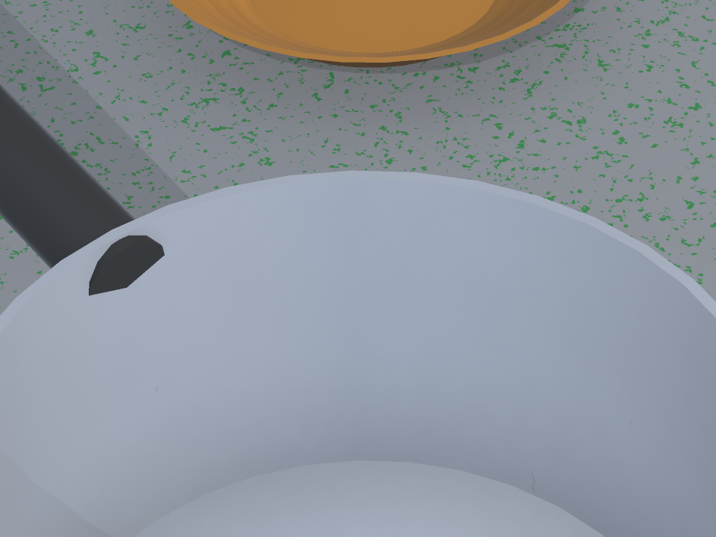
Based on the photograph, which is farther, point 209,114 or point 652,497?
point 209,114

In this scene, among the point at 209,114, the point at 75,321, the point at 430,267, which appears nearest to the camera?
the point at 75,321

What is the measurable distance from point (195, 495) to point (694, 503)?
131 mm

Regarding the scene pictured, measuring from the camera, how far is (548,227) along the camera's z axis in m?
0.438

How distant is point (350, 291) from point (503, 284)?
1.49 inches

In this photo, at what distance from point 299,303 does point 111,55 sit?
0.719 ft

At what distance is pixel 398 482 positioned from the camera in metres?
0.495

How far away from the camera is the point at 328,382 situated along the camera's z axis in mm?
483

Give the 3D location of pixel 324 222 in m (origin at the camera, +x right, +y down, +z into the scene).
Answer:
(-0.008, -0.011, 0.452)

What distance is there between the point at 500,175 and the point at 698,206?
62 mm

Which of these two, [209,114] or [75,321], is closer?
[75,321]

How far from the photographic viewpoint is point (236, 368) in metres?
0.473

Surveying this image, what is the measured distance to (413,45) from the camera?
651 millimetres

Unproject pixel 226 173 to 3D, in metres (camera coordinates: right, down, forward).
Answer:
(-0.042, -0.030, 0.604)

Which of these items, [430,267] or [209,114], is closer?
[430,267]

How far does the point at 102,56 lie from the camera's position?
65.6 cm

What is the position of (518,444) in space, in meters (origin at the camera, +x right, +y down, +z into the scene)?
(0.041, 0.045, 0.484)

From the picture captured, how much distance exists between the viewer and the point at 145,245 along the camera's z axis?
1.420ft

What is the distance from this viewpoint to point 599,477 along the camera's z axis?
18.51 inches

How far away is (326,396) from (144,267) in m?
0.071

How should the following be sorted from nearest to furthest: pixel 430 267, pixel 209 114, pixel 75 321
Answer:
pixel 75 321, pixel 430 267, pixel 209 114

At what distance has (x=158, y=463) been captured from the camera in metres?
0.476

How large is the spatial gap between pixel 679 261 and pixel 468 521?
12.6 cm
